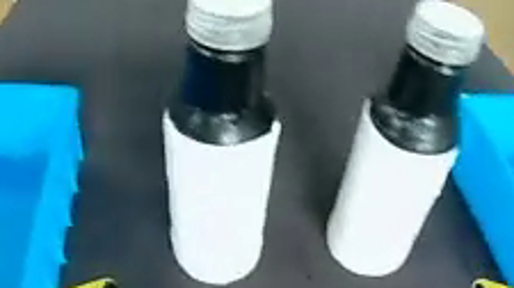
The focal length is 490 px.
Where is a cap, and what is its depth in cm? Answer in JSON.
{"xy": [229, 10], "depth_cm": 20.9}
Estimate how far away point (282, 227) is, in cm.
36.5
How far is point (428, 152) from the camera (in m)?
0.27
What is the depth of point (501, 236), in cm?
36.7
